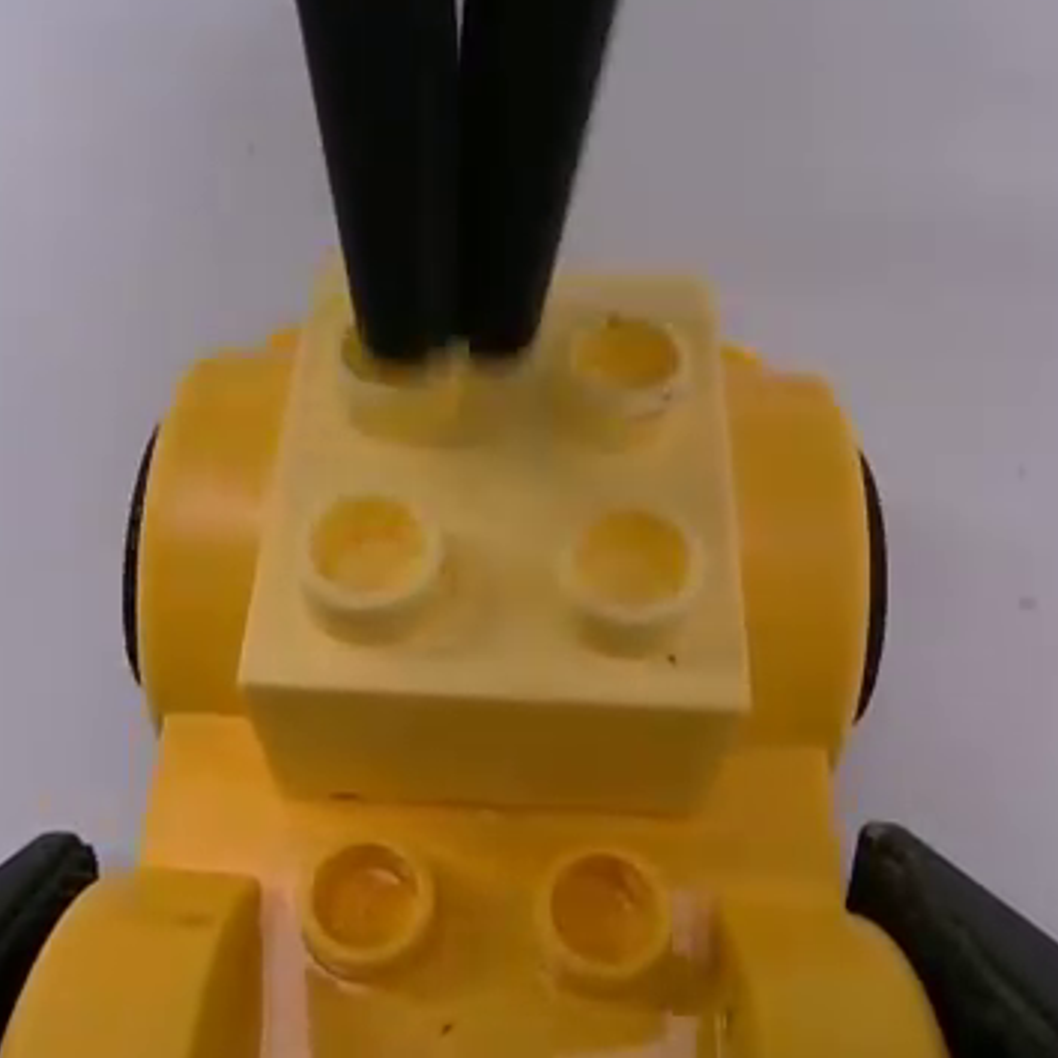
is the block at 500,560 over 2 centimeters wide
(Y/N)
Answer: Y
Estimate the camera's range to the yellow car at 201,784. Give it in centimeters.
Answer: Depth: 8.8 centimeters.
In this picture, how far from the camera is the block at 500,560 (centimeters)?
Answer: The block at 500,560 sits about 7.7 centimeters away.
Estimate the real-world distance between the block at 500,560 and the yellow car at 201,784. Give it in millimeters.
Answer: Looks like 31 millimeters.
